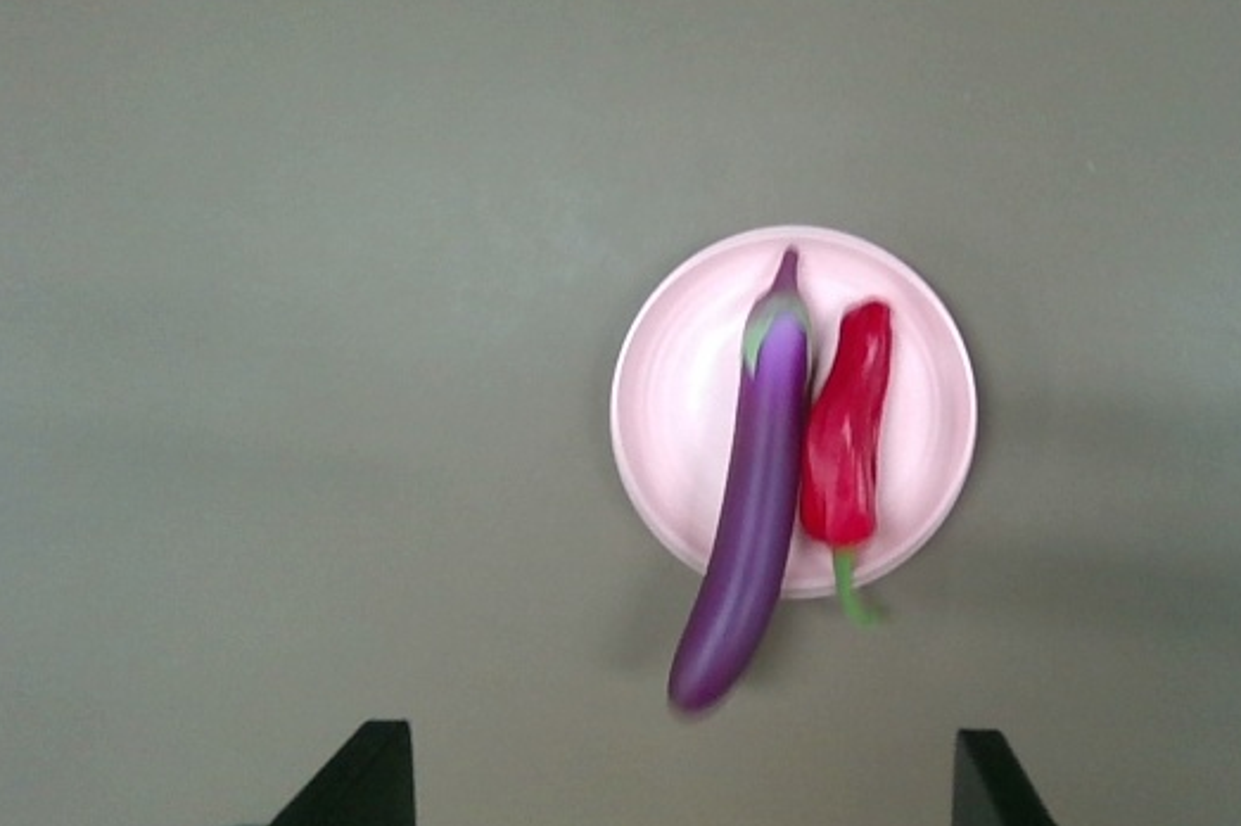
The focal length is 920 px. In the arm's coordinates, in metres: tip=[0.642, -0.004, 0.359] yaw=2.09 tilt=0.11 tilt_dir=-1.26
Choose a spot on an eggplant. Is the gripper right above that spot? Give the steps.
Eggplant: pixel (755, 497)
Going straight down, the gripper lands at: (790, 515)
Error right in the picture ≈ -0.017 m
Error up in the picture ≈ 0.010 m
Picture right, in the arm's axes = (cos(yaw), sin(yaw)) = (cos(2.09), sin(2.09)) = (-0.496, 0.868)
Picture up, in the arm's axes = (-sin(yaw), cos(yaw)) = (-0.868, -0.496)
Move = error right × picture right + error up × picture up = -0.017 × (-0.496, 0.868) + 0.010 × (-0.868, -0.496) = (0.000, -0.020) m
Target = tip + move = (0.642, -0.004) + (0.000, -0.020) = (0.642, -0.024) m
Distance to move = √(0.000² + (-0.020)²) = 0.02000 m
Lined up (within 0.02 m)? 0.02000 ≥ 0.02, so no
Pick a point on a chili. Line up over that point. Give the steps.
Chili: pixel (845, 437)
Going straight down, the gripper lands at: (790, 515)
Error right in the picture ≈ 0.029 m
Error up in the picture ≈ 0.039 m
Picture right, in the arm's axes = (cos(yaw), sin(yaw)) = (cos(2.09), sin(2.09)) = (-0.496, 0.868)
Picture up, in the arm's axes = (-sin(yaw), cos(yaw)) = (-0.868, -0.496)
Move = error right × picture right + error up × picture up = 0.029 × (-0.496, 0.868) + 0.039 × (-0.868, -0.496) = (-0.048, 0.006) m
Target = tip + move = (0.642, -0.004) + (-0.048, 0.006) = (0.594, 0.002) m
Distance to move = √((-0.048)² + 0.006²) = 0.048 m
Already lined up (within 0.02 m)? 0.048 ≥ 0.02, so no
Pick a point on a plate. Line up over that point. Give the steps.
Plate: pixel (679, 390)
Going straight down, the gripper lands at: (790, 515)
Error right in the picture ≈ -0.063 m
Error up in the picture ≈ 0.065 m
Picture right, in the arm's axes = (cos(yaw), sin(yaw)) = (cos(2.09), sin(2.09)) = (-0.496, 0.868)
Picture up, in the arm's axes = (-sin(yaw), cos(yaw)) = (-0.868, -0.496)
Move = error right × picture right + error up × picture up = -0.063 × (-0.496, 0.868) + 0.065 × (-0.868, -0.496) = (-0.025, -0.087) m
Target = tip + move = (0.642, -0.004) + (-0.025, -0.087) = (0.617, -0.091) m
Distance to move = √((-0.025)² + (-0.087)²) = 0.091 m
Already lined up (within 0.02 m)? 0.091 ≥ 0.02, so no
